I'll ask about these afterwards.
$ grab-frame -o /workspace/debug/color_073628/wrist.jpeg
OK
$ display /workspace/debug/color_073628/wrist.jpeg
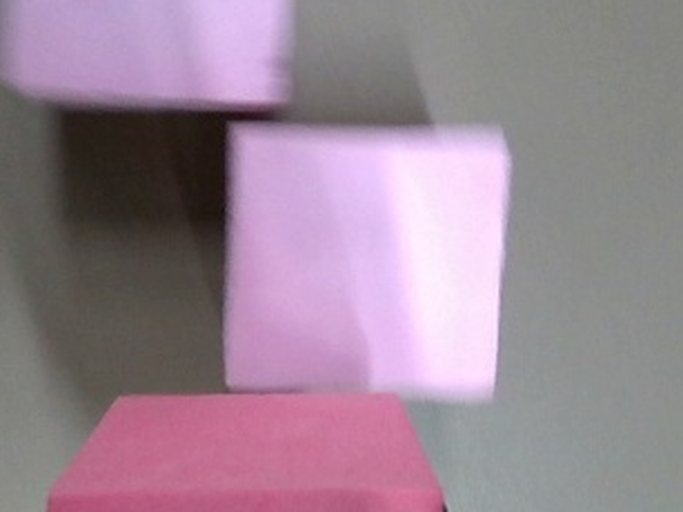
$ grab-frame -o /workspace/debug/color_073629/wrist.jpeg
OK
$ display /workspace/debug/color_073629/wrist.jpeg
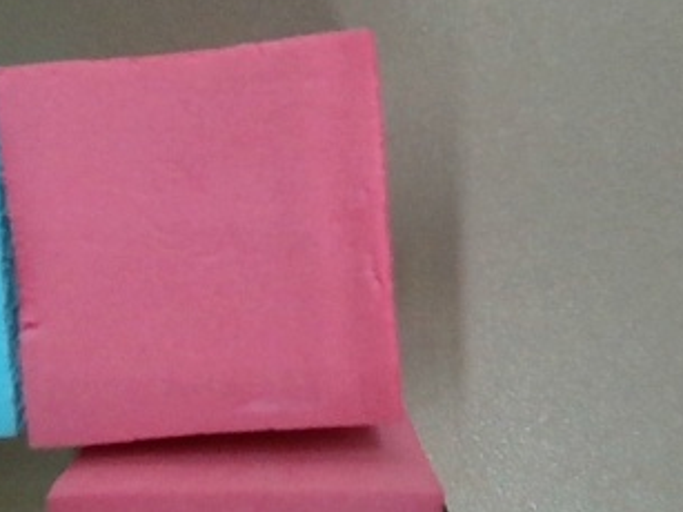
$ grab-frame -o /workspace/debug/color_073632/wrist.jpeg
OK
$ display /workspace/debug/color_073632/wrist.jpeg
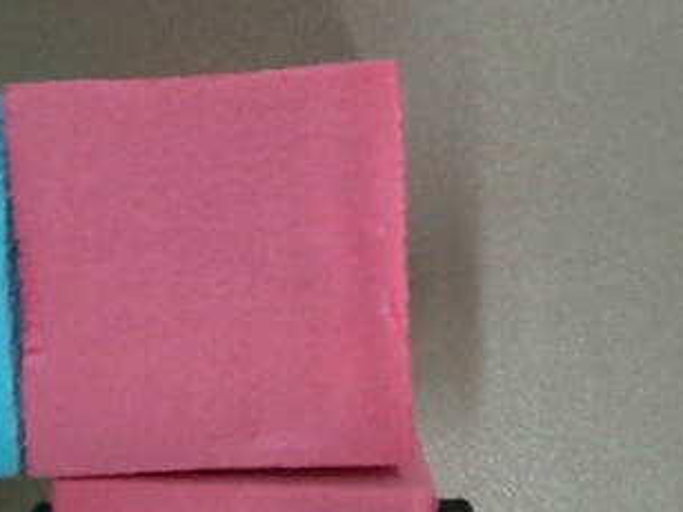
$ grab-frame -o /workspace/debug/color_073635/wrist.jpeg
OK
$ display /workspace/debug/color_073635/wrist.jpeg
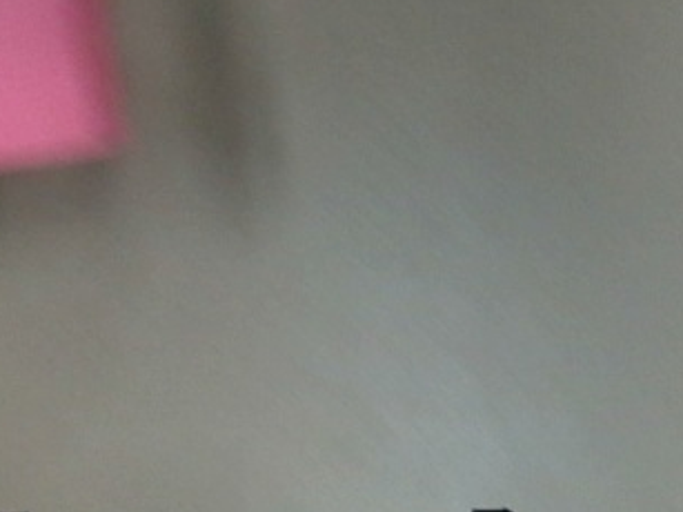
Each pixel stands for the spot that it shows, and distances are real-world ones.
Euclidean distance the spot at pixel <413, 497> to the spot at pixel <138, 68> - 0.186 meters
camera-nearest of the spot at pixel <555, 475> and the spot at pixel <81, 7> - The spot at pixel <81, 7>
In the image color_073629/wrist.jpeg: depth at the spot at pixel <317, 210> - 0.130 meters
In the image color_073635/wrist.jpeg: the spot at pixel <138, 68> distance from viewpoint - 0.287 meters
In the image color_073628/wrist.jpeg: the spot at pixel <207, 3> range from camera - 0.182 meters
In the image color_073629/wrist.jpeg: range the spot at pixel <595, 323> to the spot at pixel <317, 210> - 0.090 meters
